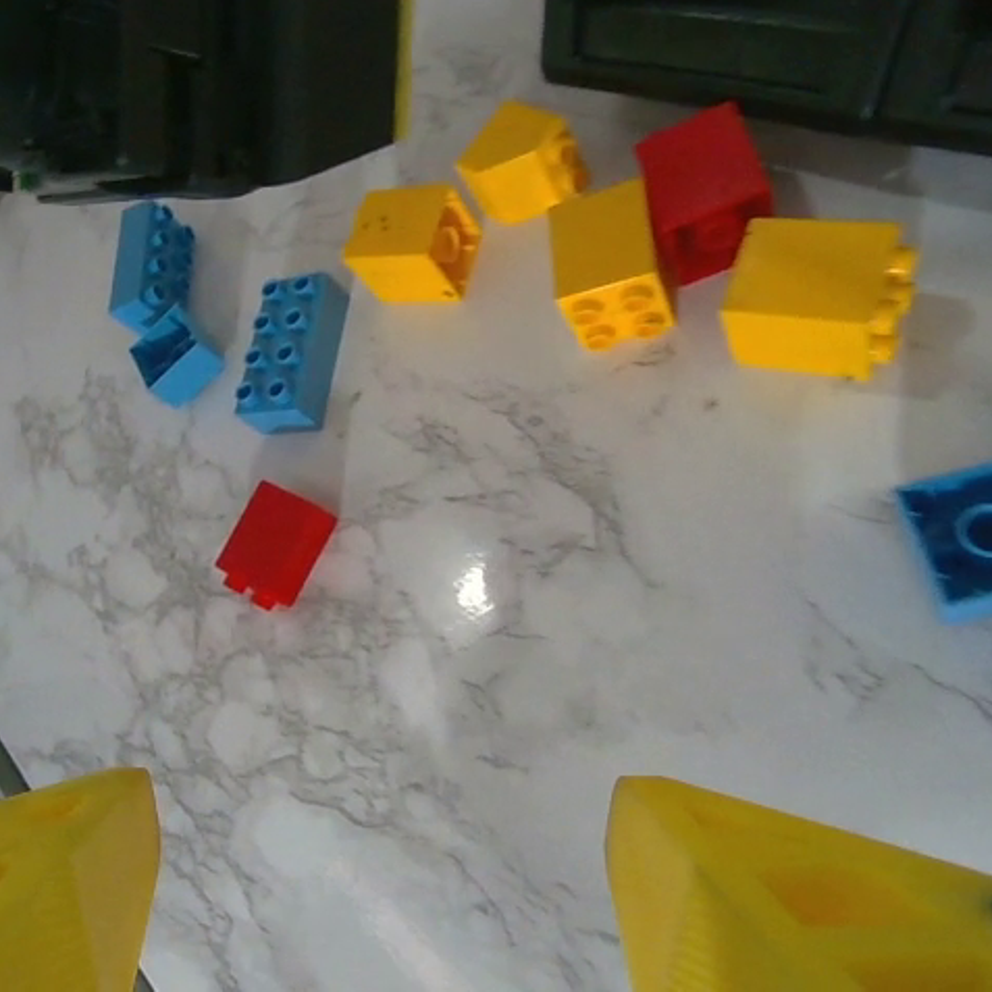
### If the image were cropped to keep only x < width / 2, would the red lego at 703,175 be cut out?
yes

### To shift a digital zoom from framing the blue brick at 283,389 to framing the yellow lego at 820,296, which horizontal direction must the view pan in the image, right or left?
right

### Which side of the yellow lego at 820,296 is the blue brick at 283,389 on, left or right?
left

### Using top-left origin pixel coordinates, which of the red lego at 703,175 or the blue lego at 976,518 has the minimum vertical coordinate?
the red lego

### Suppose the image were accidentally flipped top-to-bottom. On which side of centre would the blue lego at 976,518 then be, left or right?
right

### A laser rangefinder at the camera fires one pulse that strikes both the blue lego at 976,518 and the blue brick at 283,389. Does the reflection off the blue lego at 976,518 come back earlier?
yes

